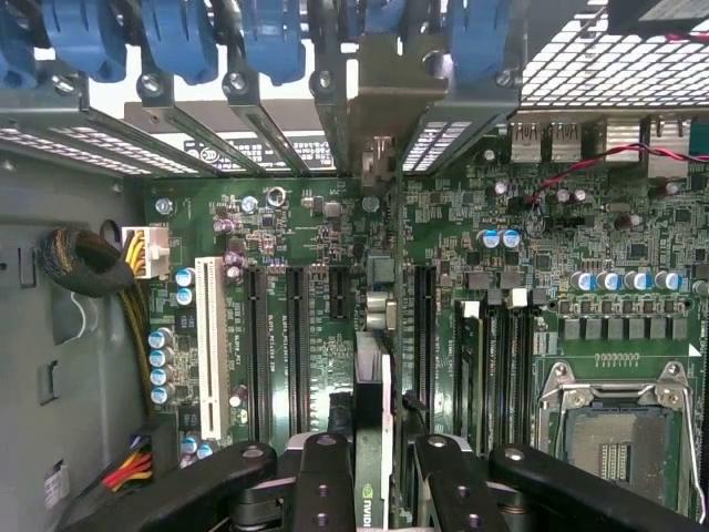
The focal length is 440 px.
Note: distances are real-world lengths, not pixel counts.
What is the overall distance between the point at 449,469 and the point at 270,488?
37 millimetres

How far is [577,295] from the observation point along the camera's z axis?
0.21 metres

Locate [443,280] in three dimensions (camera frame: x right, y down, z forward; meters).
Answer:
(0.044, 0.005, 0.212)

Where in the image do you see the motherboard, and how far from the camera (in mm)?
(334, 238), 212 mm

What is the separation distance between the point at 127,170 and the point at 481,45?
0.507ft

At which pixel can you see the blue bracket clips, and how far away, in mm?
[271,38], 87 mm

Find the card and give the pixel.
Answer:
(372,443)

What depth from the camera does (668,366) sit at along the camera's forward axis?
21.2 centimetres

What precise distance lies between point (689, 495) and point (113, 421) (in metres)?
0.28

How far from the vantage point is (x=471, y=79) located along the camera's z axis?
0.10m

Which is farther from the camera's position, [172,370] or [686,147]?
[172,370]

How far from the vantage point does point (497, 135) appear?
0.654 ft

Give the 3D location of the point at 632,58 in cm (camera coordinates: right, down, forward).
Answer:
(7.8, -5.9, 12.0)

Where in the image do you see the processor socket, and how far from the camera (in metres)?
[614, 428], 0.214 metres

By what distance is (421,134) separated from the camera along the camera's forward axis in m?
0.13

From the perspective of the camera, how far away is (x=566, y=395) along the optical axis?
0.21 meters

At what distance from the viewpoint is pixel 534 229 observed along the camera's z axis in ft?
0.69

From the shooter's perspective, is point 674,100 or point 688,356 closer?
point 674,100

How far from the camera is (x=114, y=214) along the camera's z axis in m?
0.20
